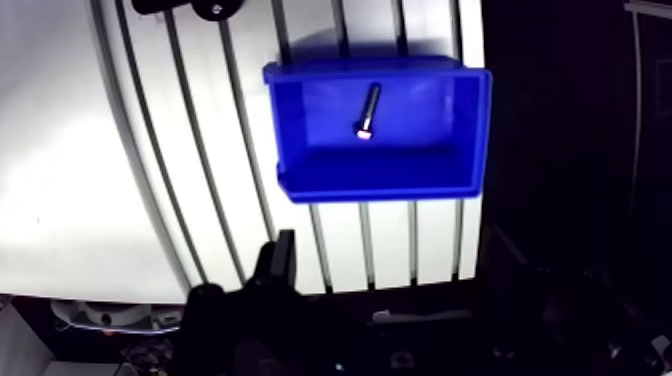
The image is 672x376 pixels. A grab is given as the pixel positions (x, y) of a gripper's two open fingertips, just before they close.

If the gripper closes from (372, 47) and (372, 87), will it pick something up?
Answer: Yes

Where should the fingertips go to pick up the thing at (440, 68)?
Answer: [[380, 91], [383, 41]]

